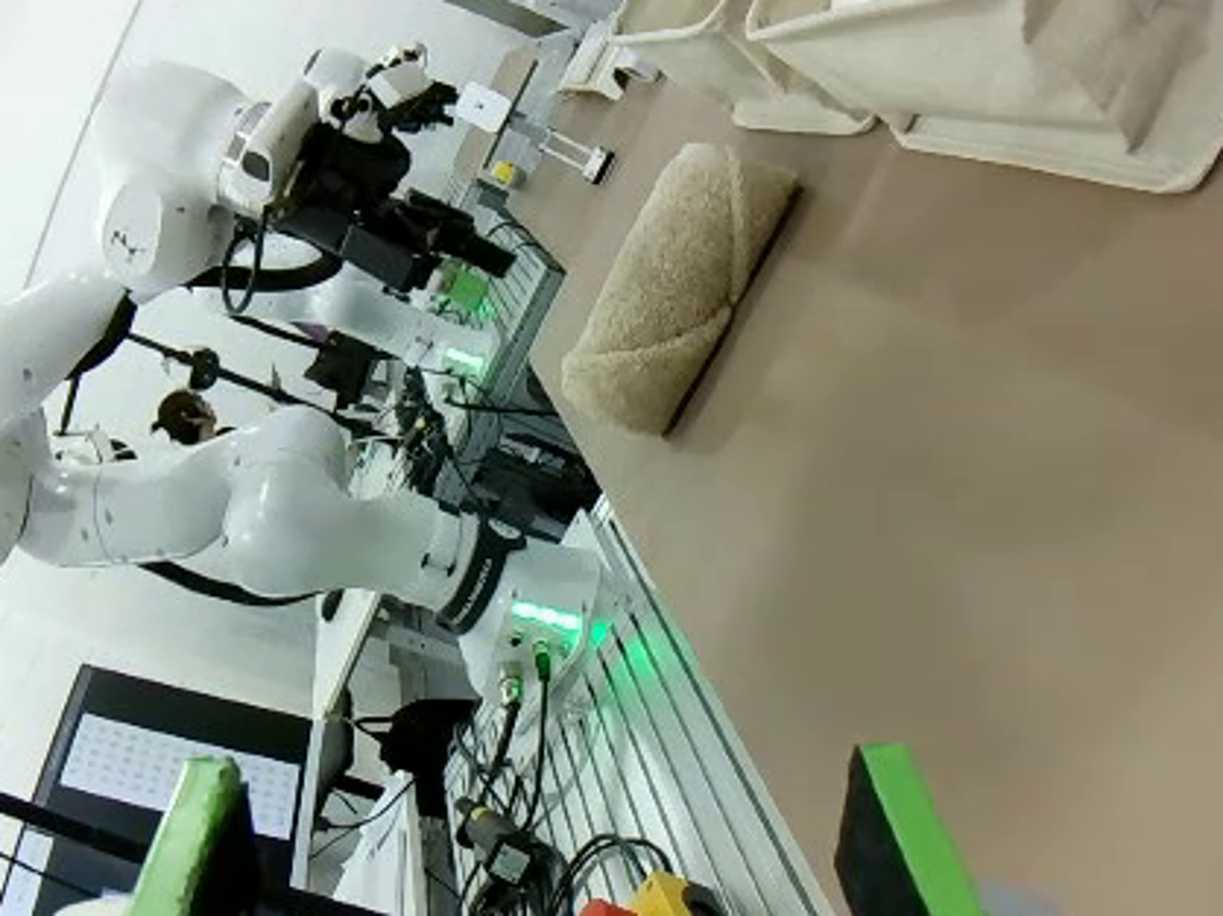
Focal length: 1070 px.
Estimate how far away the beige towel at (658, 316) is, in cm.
73.4
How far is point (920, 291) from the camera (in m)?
0.531
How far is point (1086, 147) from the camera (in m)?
0.403
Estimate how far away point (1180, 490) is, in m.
0.329
